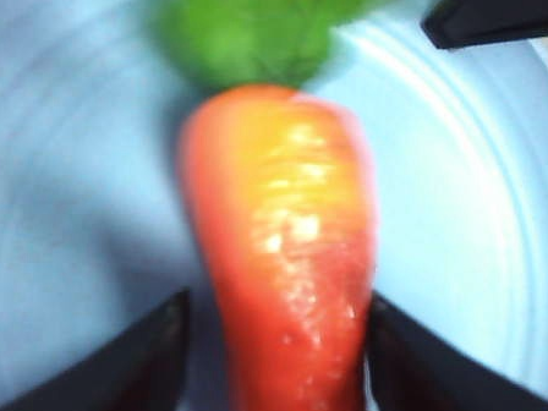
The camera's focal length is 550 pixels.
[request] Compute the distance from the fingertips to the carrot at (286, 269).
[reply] roughly 19 millimeters
